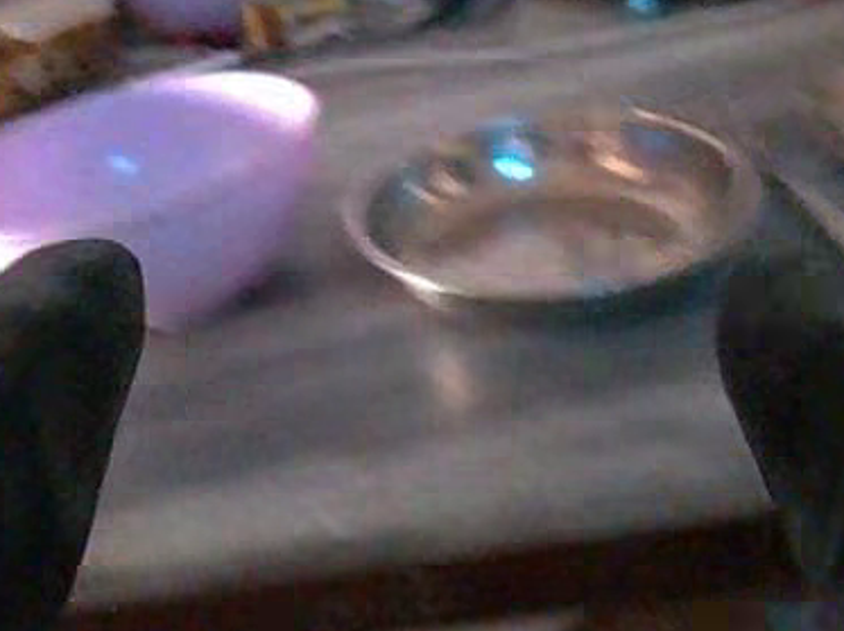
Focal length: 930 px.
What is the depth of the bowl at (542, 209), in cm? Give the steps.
Actual span ≈ 14.8 cm
Edge pixels: (345, 216), (758, 203)
Span in the image = √((758 - 345)² + (216 - 203)²) = 413 px
Depth = focal length · actual span / span in the image = 930 · 14.8 / 413 = 33.3 cm
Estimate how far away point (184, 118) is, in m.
0.380
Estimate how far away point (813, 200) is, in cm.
33.8
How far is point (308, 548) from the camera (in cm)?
25.0
